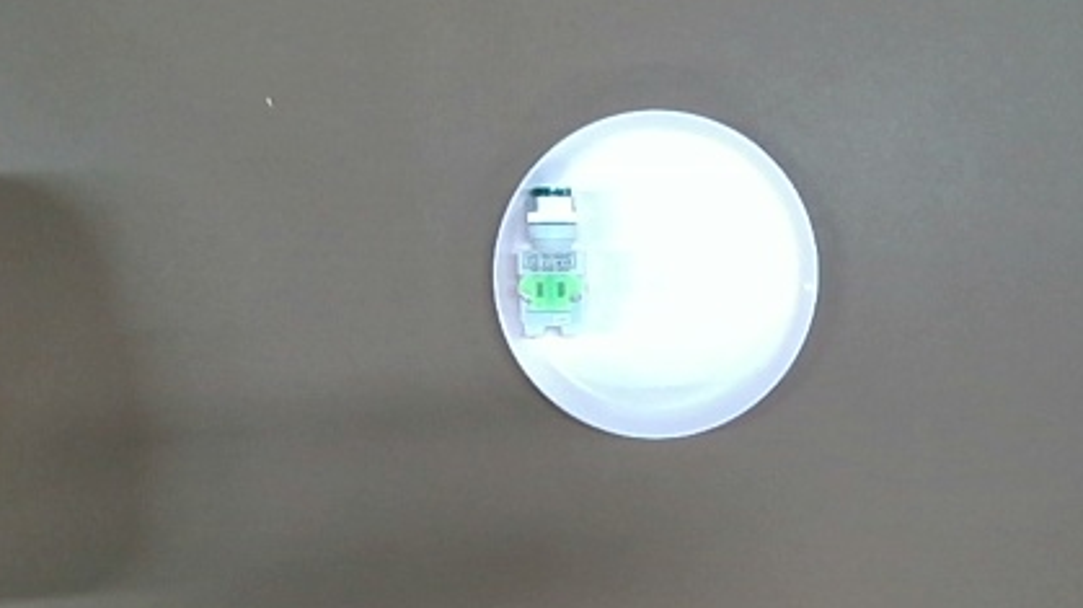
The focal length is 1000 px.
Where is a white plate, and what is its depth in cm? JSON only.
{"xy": [699, 252], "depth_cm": 57.8}
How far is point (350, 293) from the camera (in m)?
0.589
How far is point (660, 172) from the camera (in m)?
0.570
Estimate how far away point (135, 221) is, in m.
0.584
